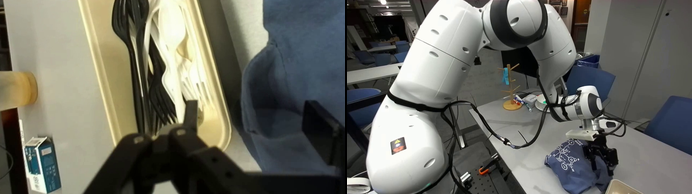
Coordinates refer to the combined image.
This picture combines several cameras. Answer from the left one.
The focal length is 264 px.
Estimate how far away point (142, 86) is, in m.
0.295
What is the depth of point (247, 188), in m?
0.078
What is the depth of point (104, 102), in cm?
30.9
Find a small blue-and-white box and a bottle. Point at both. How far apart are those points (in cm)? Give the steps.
Small blue-and-white box: at (43, 165), depth: about 46.4 cm
Bottle: at (5, 91), depth: about 45.9 cm
Difference across the image: about 14.4 cm
Depth difference = 46.4 - 45.9 = 0.5 cm
Straight-line distance = sqrt(difference across the image^2 + depth difference^2) = sqrt(14.4^2 + 0.5^2) = 14.4 cm
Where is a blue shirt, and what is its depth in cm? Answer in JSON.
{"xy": [328, 39], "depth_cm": 17.8}
